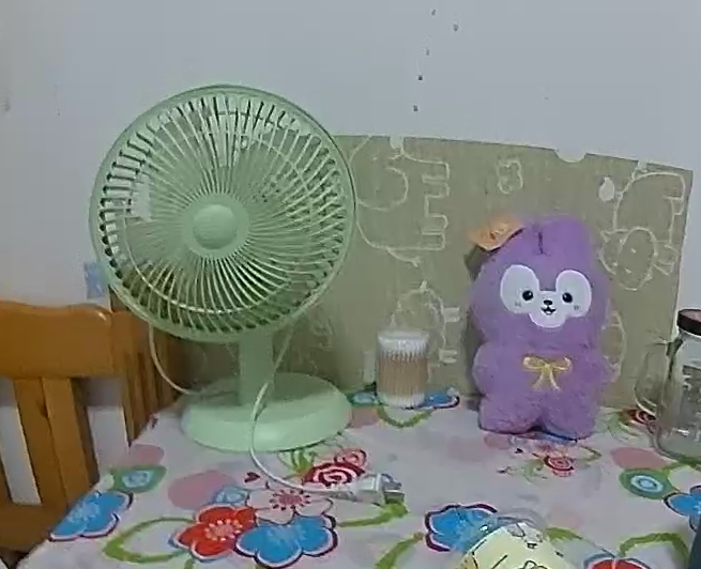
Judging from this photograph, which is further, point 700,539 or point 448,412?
point 448,412

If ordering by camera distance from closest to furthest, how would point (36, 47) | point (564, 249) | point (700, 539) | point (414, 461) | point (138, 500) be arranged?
1. point (700, 539)
2. point (138, 500)
3. point (414, 461)
4. point (564, 249)
5. point (36, 47)

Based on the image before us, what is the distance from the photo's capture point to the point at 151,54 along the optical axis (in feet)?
2.313

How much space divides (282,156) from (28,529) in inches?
25.70

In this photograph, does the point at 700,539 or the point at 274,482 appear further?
the point at 274,482

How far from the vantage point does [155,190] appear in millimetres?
512

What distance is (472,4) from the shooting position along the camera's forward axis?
0.657 metres

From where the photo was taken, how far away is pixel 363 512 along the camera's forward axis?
0.480 m

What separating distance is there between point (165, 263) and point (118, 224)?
0.187 ft

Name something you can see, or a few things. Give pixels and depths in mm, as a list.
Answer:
- green fan [229, 274]: 522 mm
- purple plush [538, 329]: 614 mm
- jar [698, 381]: 557 mm

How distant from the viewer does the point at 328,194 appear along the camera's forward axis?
1.734 feet

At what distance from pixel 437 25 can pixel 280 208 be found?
0.302 metres

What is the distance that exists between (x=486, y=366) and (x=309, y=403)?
0.589 ft

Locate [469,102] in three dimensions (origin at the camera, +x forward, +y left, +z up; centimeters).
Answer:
(67.9, -12.0, 20.0)

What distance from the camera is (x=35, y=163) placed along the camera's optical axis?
743mm

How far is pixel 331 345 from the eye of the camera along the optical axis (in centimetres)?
74.6

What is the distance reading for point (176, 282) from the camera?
0.523 m

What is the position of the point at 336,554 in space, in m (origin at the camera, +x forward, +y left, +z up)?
(0.424, 0.011, -0.184)
